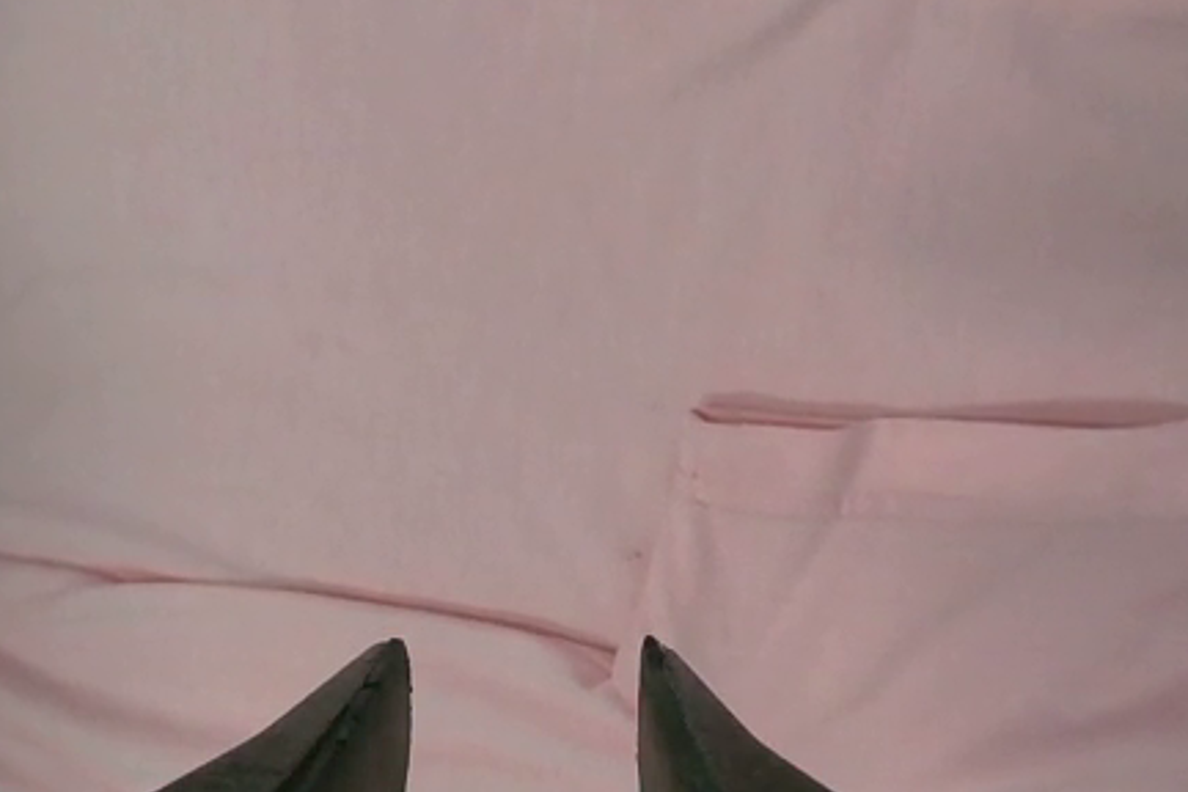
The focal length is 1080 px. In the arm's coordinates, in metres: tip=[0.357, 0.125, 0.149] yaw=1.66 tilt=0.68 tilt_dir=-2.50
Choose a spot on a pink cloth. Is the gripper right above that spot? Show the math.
Pink cloth: at (202, 290)
Going straight down, the gripper lands at: (755, 456)
Offset right in the image ≈ -0.167 m
Offset up in the image ≈ 0.035 m
Image right, in the arm's axes = (cos(yaw), sin(yaw)) = (cos(1.66), sin(1.66)) = (-0.089, 0.996)
Image up, in the arm's axes = (-sin(yaw), cos(yaw)) = (-0.996, -0.089)
Move = offset right × image right + offset up × image up = -0.167 × (-0.089, 0.996) + 0.035 × (-0.996, -0.089) = (-0.020, -0.169) m
Target = tip + move = (0.357, 0.125) + (-0.020, -0.169) = (0.337, -0.044) m
Distance to move = √((-0.020)² + (-0.169)²) = 0.170 m
Lined up (within 0.02 m)? 0.170 ≥ 0.02, so no
